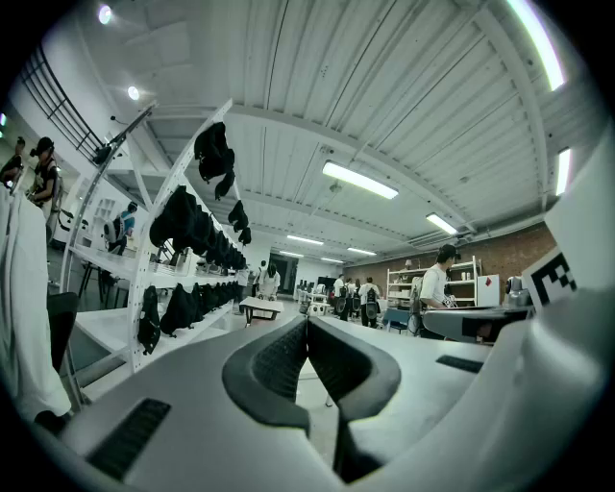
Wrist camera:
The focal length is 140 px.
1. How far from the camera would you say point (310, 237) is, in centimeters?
482 centimeters
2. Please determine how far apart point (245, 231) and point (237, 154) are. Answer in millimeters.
1316 millimeters
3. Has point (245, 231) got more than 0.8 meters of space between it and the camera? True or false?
true
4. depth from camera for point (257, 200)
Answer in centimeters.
309 centimeters
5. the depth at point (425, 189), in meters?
1.82 meters
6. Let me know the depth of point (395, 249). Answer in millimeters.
4825 millimeters
